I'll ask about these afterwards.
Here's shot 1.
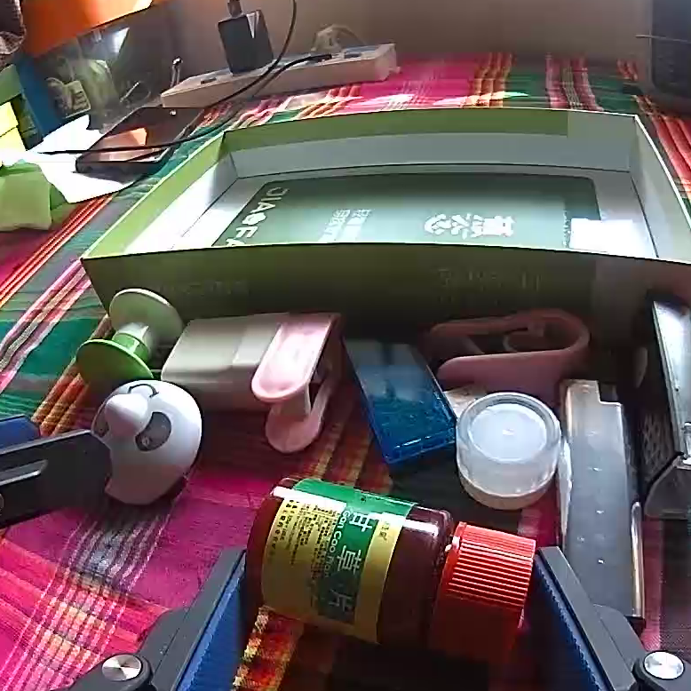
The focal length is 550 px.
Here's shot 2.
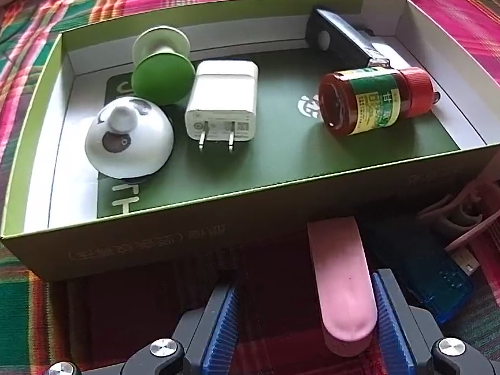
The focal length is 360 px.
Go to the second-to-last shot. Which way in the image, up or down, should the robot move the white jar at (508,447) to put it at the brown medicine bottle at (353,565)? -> Down
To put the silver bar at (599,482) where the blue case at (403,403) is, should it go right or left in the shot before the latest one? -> Left
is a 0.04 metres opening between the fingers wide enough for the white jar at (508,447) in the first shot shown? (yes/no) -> Yes
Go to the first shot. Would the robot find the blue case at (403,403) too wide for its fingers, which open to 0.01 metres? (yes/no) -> Yes
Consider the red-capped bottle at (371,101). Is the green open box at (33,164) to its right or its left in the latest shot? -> Left
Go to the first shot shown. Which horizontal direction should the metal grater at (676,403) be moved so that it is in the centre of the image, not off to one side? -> Left
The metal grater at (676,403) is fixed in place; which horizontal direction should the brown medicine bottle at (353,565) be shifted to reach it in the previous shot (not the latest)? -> Right
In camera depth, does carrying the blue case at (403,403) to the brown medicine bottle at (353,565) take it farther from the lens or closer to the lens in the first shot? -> Closer
